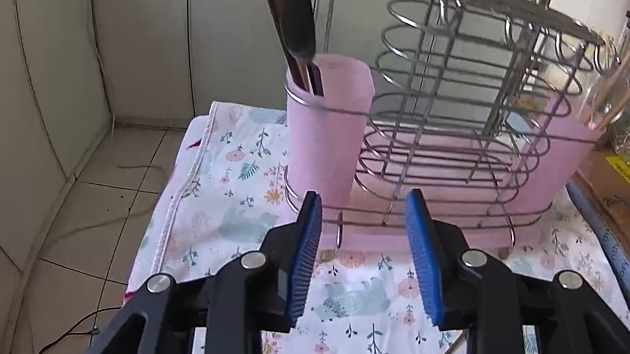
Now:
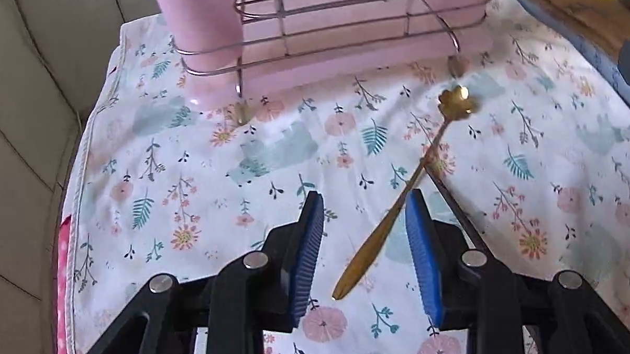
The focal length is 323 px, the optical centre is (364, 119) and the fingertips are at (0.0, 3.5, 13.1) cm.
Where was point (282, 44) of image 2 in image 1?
[381, 212]
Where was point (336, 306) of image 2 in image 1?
out of view
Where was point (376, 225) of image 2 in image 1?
out of view
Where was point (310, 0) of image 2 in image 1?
[409, 171]
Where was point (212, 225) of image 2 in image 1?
[292, 346]
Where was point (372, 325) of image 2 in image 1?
out of view
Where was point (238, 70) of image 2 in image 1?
[339, 225]
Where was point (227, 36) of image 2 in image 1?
[339, 198]
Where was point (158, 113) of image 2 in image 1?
[247, 224]
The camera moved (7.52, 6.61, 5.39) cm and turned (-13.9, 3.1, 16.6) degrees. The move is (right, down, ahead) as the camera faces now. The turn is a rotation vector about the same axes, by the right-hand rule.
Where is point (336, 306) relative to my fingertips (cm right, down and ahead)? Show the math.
Same point in image 1: out of view, so can't triangulate
Depth: about 14.7 cm
Right of the camera: about -1.5 cm
Down from the camera: about 9.8 cm
From the fingertips = (right, down, depth) - fingertips = (-1.5, 9.8, 14.7) - (0.0, 3.5, 13.1) = (-1.5, 6.3, 1.6) cm
Between the fingers? no
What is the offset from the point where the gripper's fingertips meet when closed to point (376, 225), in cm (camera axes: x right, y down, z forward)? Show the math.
Same point in image 1: out of view, so can't triangulate
Depth: about 18.3 cm
Right of the camera: about 0.7 cm
Down from the camera: about 6.3 cm
From the fingertips = (right, down, depth) - fingertips = (0.7, 6.3, 18.3) - (0.0, 3.5, 13.1) = (0.7, 2.8, 5.2) cm
Between the fingers? no
